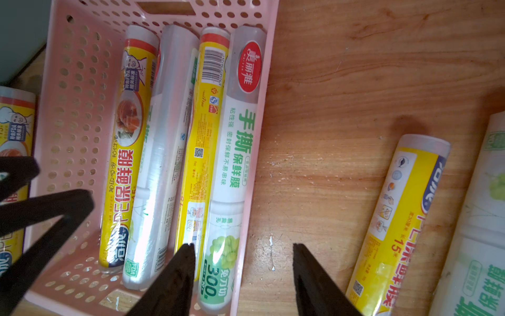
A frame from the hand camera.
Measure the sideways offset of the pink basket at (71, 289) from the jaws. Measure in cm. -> left 21.4 cm
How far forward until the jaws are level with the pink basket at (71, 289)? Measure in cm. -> ~5.9 cm
